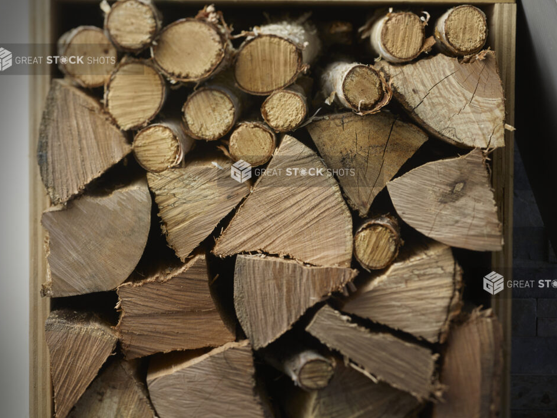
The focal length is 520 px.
[request] How far is the split log seen at x=294, y=212 from me, looking through this camera? Reply in plain English.
[reply] Around 490 mm.
[request] Quick check: the cylindrical log seen at x=275, y=56 wider than 40 mm? Yes or no?
[reply] Yes
[request] From this photo, how wide is the split log seen at x=294, y=212? Reply in plain English.
[reply] 126 mm
